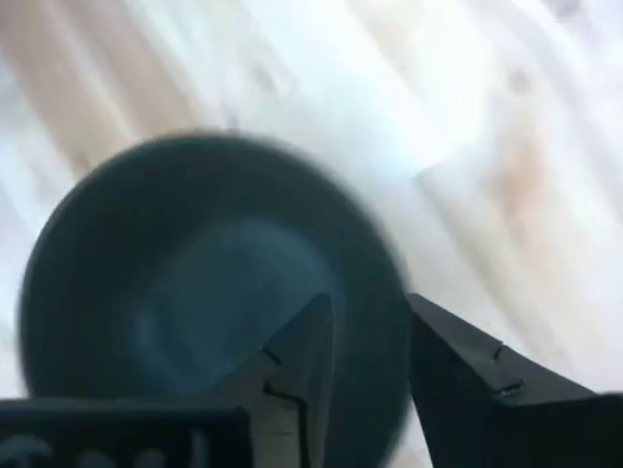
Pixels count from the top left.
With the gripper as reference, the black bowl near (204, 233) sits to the left.
